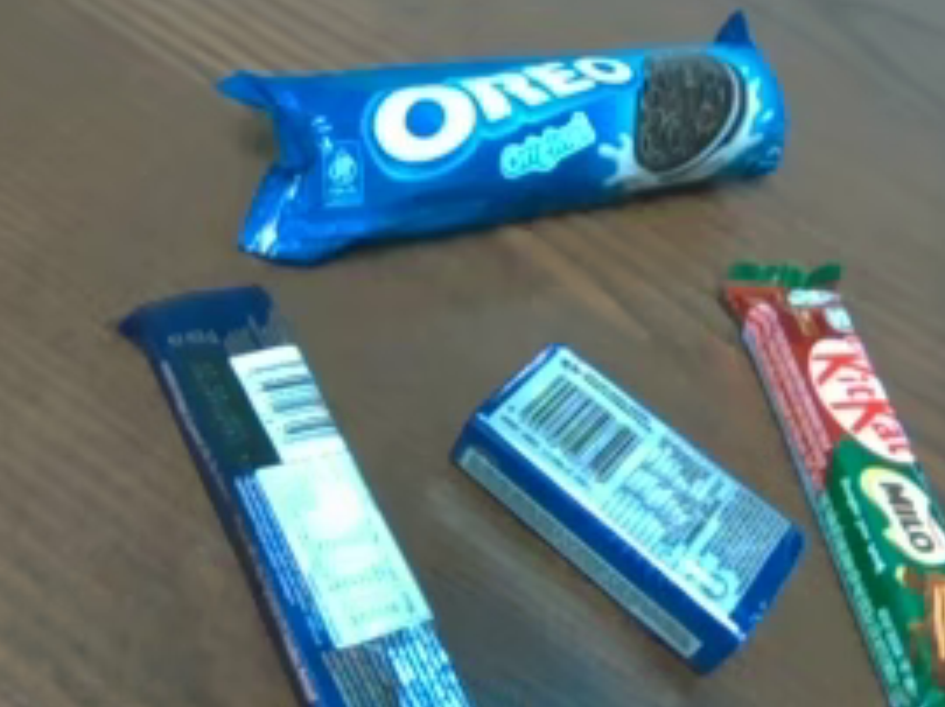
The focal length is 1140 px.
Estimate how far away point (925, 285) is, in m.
0.382
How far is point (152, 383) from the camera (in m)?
0.266
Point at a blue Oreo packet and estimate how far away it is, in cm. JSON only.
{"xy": [456, 145], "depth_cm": 30.0}
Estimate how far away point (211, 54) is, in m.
0.351
